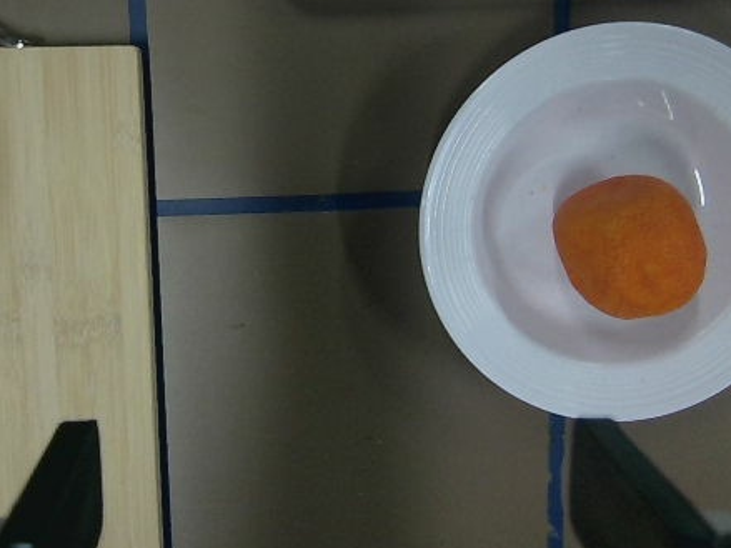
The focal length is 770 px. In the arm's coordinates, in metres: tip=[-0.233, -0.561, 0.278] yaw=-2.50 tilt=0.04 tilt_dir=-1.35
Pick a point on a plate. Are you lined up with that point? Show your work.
Plate: at (606, 100)
Going straight down, the gripper lands at: (286, 221)
Error right in the image ~ 0.179 m
Error up in the image ~ 0.068 m
Image right, in the arm's axes = (cos(yaw), sin(yaw)) = (cos(-2.50), sin(-2.50)) = (-0.801, -0.598)
Image up, in the arm's axes = (-sin(yaw), cos(yaw)) = (0.598, -0.801)
Move = error right * image right + error up * image up = 0.179 * (-0.801, -0.598) + 0.068 * (0.598, -0.801) = (-0.103, -0.162) m
Target = tip + move = (-0.233, -0.561) + (-0.103, -0.162) = (-0.336, -0.723) m
Distance to move = sqrt((-0.103)**2 + (-0.162)**2) = 0.192 m
Lined up (within 0.02 m)? 0.192 >= 0.02, so no
